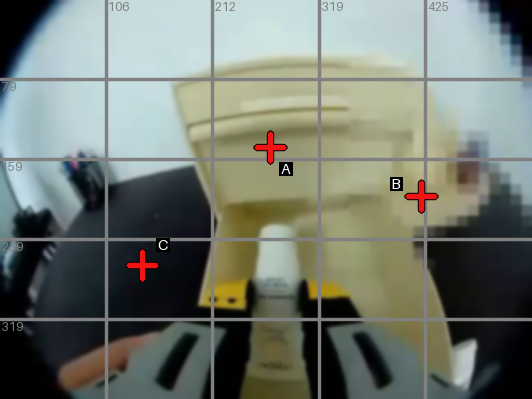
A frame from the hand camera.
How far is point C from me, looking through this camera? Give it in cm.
16.1 cm.
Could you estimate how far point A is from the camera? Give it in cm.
9.5 cm.
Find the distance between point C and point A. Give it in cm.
18.7 cm.
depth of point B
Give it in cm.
11.4 cm.
